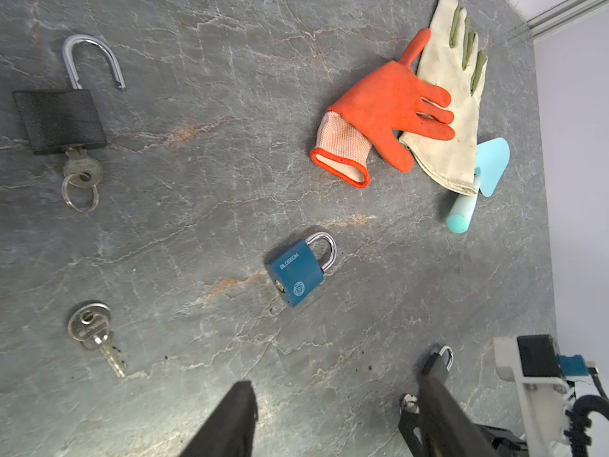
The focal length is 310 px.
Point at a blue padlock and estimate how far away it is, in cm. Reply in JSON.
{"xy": [300, 268], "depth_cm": 23.8}
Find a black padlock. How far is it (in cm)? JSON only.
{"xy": [60, 120], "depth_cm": 16.0}
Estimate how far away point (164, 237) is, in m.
0.196
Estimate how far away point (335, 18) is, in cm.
30.4
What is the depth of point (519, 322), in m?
0.506
